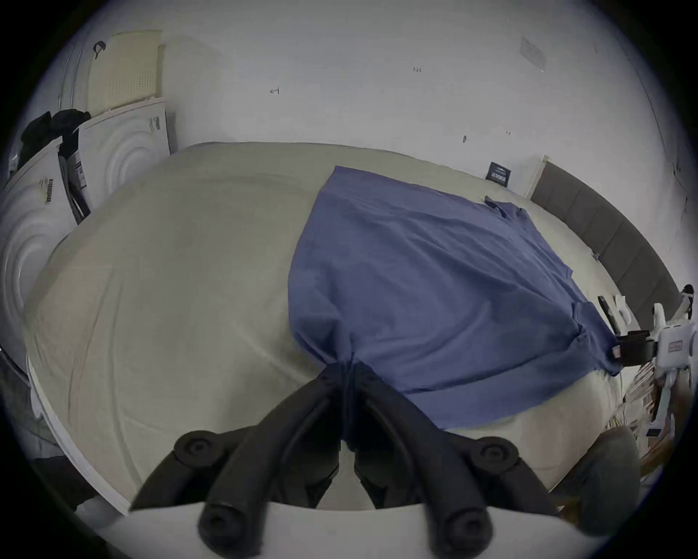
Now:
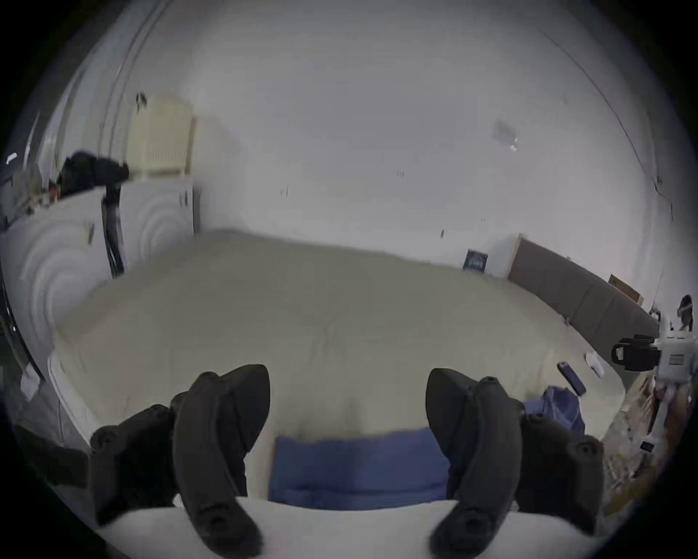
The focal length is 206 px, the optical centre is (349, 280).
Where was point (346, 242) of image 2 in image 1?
[353, 142]
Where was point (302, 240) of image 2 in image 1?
[299, 142]
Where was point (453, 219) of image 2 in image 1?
[477, 125]
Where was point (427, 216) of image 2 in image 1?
[448, 117]
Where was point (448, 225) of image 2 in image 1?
[470, 131]
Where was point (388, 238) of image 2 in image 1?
[403, 138]
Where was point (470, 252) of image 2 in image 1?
[493, 165]
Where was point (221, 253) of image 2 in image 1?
[200, 161]
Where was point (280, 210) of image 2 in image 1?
[271, 112]
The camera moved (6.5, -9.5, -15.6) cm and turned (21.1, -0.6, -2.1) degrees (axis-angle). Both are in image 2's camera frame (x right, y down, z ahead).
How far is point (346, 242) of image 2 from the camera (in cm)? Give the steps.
Same point in image 1: (353, 142)
Lens distortion: too large to triangulate
Estimated depth ≈ 122.5 cm
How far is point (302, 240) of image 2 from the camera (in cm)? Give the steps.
Same point in image 1: (299, 142)
Lens distortion: too large to triangulate
Estimated depth ≈ 122.3 cm
